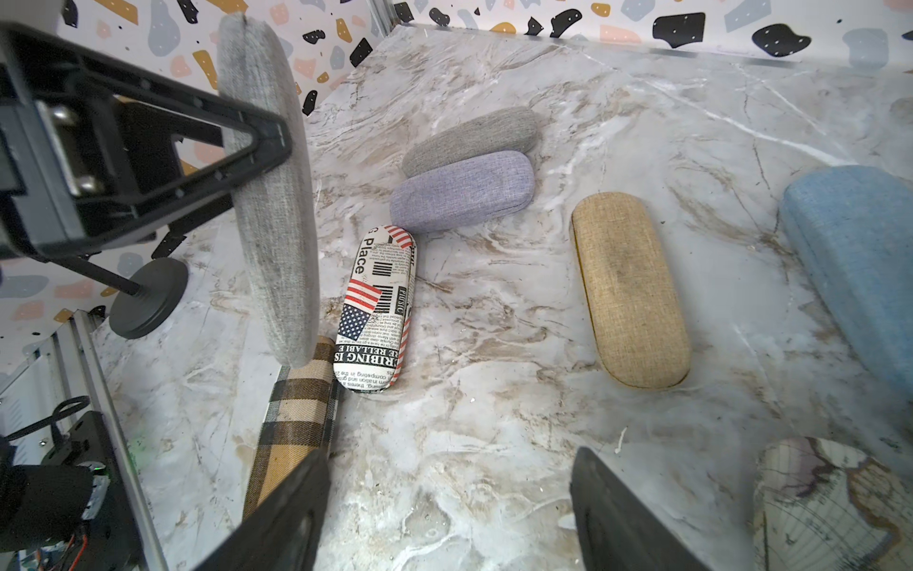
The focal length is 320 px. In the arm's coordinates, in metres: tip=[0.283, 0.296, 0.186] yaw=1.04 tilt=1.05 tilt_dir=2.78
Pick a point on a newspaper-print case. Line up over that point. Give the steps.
Newspaper-print case: at (372, 336)
Going straight down, the gripper lands at: (516, 487)
Offset right in the image ≈ -0.112 m
Offset up in the image ≈ 0.108 m
Image right, in the arm's axes = (cos(yaw), sin(yaw)) = (cos(1.04), sin(1.04)) = (0.506, 0.862)
Image up, in the arm's axes = (-sin(yaw), cos(yaw)) = (-0.862, 0.506)
Move = offset right × image right + offset up × image up = -0.112 × (0.506, 0.862) + 0.108 × (-0.862, 0.506) = (-0.150, -0.042) m
Target = tip + move = (0.283, 0.296) + (-0.150, -0.042) = (0.133, 0.254) m
Length of the move = √((-0.150)² + (-0.042)²) = 0.156 m
Lined up before moving (within 0.02 m)? 0.156 ≥ 0.02, so no
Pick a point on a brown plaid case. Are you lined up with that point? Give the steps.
Brown plaid case: at (296, 431)
Going straight down, the gripper lands at: (516, 487)
Offset right in the image ≈ -0.167 m
Offset up in the image ≈ 0.035 m
Image right, in the arm's axes = (cos(yaw), sin(yaw)) = (cos(1.04), sin(1.04)) = (0.506, 0.862)
Image up, in the arm's axes = (-sin(yaw), cos(yaw)) = (-0.862, 0.506)
Move = offset right × image right + offset up × image up = -0.167 × (0.506, 0.862) + 0.035 × (-0.862, 0.506) = (-0.115, -0.126) m
Target = tip + move = (0.283, 0.296) + (-0.115, -0.126) = (0.168, 0.170) m
Length of the move = √((-0.115)² + (-0.126)²) = 0.171 m
Lined up (within 0.02 m)? 0.171 ≥ 0.02, so no
